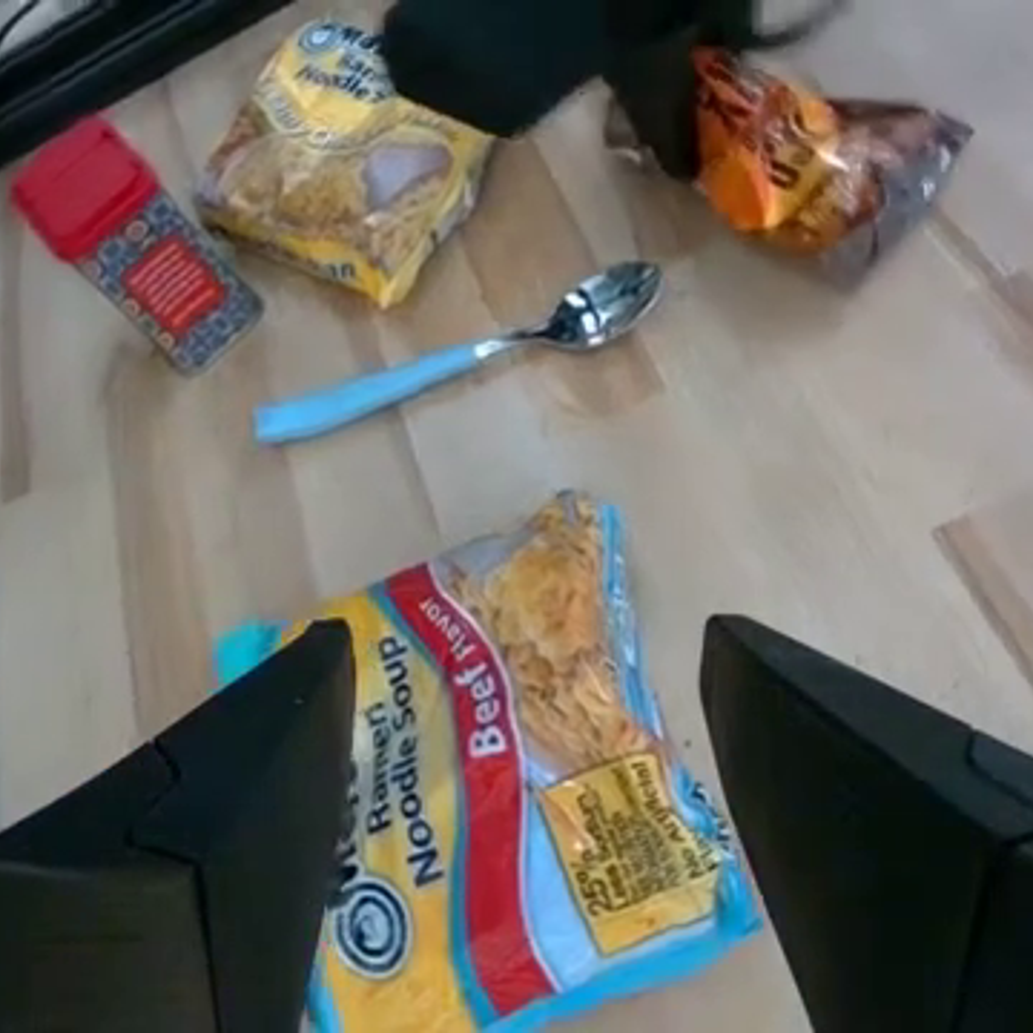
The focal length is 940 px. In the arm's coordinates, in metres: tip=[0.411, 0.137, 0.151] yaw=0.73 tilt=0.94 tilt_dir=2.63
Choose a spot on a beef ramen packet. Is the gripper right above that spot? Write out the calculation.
Beef ramen packet: pixel (543, 890)
Going straight down, the gripper lands at: (735, 842)
Offset right in the picture ≈ -0.042 m
Offset up in the picture ≈ -0.008 m
Picture right, in the arm's axes = (cos(yaw), sin(yaw)) = (cos(0.73), sin(0.73)) = (0.745, 0.667)
Picture up, in the arm's axes = (-sin(yaw), cos(yaw)) = (-0.667, 0.745)
Move = offset right × picture right + offset up × picture up = -0.042 × (0.745, 0.667) + (-0.008) × (-0.667, 0.745) = (-0.026, -0.034) m
Target = tip + move = (0.411, 0.137) + (-0.026, -0.034) = (0.385, 0.103) m
Distance to move = √((-0.026)² + (-0.034)²) = 0.043 m
Lined up (within 0.02 m)? 0.043 ≥ 0.02, so no
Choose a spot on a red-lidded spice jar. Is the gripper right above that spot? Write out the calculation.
Red-lidded spice jar: pixel (93, 199)
Going straight down, the gripper lands at: (735, 842)
Offset right in the picture ≈ -0.179 m
Offset up in the picture ≈ 0.220 m
Picture right, in the arm's axes = (cos(yaw), sin(yaw)) = (cos(0.73), sin(0.73)) = (0.745, 0.667)
Picture up, in the arm's axes = (-sin(yaw), cos(yaw)) = (-0.667, 0.745)
Move = offset right × picture right + offset up × picture up = -0.179 × (0.745, 0.667) + 0.220 × (-0.667, 0.745) = (-0.280, 0.045) m
Target = tip + move = (0.411, 0.137) + (-0.280, 0.045) = (0.131, 0.182) m
Distance to move = √((-0.280)² + 0.045²) = 0.284 m
Lined up (within 0.02 m)? 0.284 ≥ 0.02, so no
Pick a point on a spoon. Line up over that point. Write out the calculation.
Spoon: pixel (609, 302)
Going straight down, the gripper lands at: (735, 842)
Offset right in the picture ≈ -0.019 m
Offset up in the picture ≈ 0.180 m
Picture right, in the arm's axes = (cos(yaw), sin(yaw)) = (cos(0.73), sin(0.73)) = (0.745, 0.667)
Picture up, in the arm's axes = (-sin(yaw), cos(yaw)) = (-0.667, 0.745)
Move = offset right × picture right + offset up × picture up = -0.019 × (0.745, 0.667) + 0.180 × (-0.667, 0.745) = (-0.134, 0.121) m
Target = tip + move = (0.411, 0.137) + (-0.134, 0.121) = (0.277, 0.258) m
Distance to move = √((-0.134)² + 0.121²) = 0.181 m
Lined up already (within 0.02 m)? 0.181 ≥ 0.02, so no
